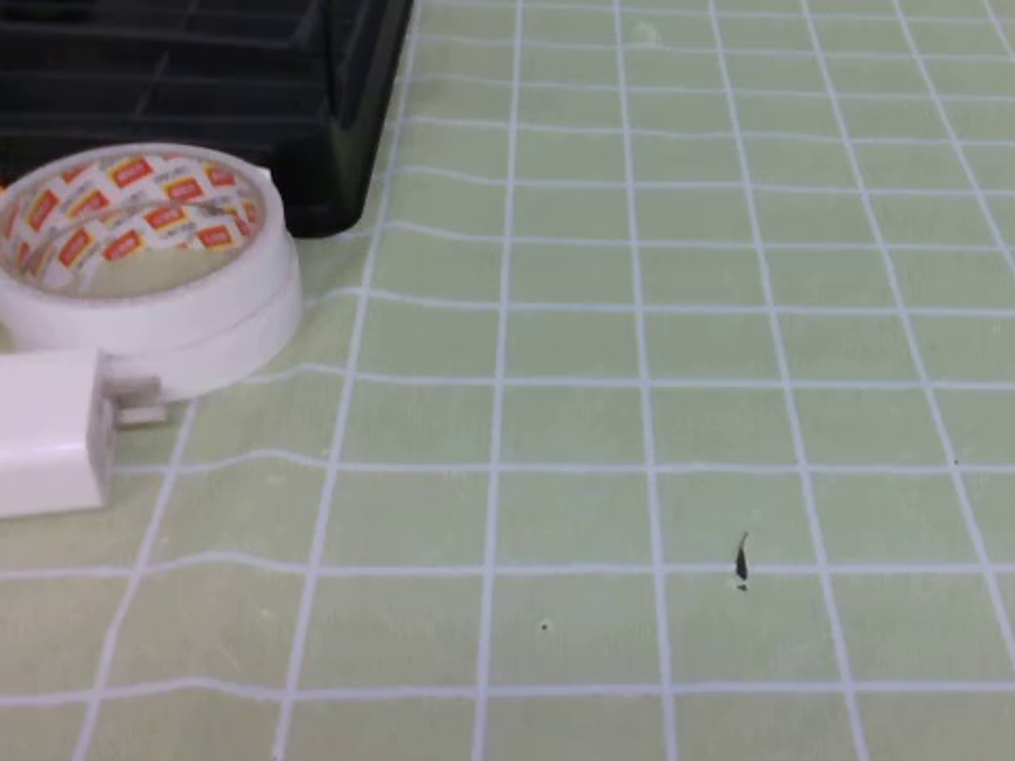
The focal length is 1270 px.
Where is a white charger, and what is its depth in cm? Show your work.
Position in the image: (55, 434)
Edges: (83, 352), (83, 509)
Size in pixels = 509 − 352 = 157 px
True size ≈ 4.3 cm
Depth = focal length × true size ÷ size in pixels = 1270 × 4.3 ÷ 157 = 34.8 cm
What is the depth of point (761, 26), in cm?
57.7
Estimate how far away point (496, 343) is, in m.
0.412
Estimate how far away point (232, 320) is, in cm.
38.2
